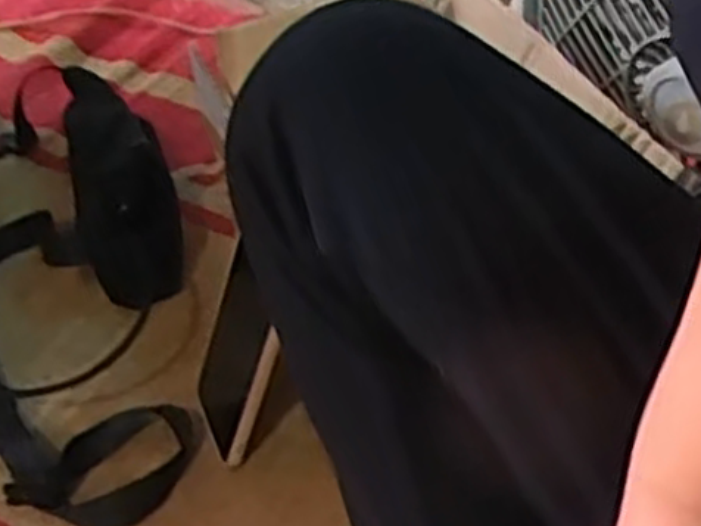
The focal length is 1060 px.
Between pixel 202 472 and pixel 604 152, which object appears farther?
pixel 202 472

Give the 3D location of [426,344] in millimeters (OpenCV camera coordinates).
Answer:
(28, 30, 392)

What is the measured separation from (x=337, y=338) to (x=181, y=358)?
38.6cm

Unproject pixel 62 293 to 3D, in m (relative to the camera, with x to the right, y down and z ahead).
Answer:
(-0.216, 0.023, 0.781)

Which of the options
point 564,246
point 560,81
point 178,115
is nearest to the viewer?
point 564,246

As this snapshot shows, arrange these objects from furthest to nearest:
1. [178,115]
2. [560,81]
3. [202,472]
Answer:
[178,115] > [202,472] > [560,81]

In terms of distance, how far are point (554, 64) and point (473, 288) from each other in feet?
0.96

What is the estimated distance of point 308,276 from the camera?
38.8 cm

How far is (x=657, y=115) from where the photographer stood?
0.67 metres

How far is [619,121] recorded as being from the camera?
23.30 inches

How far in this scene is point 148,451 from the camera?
69.7 cm

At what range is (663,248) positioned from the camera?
0.38 m

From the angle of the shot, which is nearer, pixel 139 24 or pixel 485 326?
pixel 485 326

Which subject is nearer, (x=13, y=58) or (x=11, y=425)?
(x=11, y=425)

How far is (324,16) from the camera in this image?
41.3 cm

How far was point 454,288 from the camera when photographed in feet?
1.26

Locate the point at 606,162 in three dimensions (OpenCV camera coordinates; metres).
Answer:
(0.095, -0.037, 0.399)

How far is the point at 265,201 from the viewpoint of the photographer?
0.39m

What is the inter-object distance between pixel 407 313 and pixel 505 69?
0.10m

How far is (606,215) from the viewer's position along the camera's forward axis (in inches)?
15.09

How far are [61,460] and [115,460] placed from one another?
0.04m

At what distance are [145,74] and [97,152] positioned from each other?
29.2 cm

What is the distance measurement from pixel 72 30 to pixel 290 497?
0.54 meters
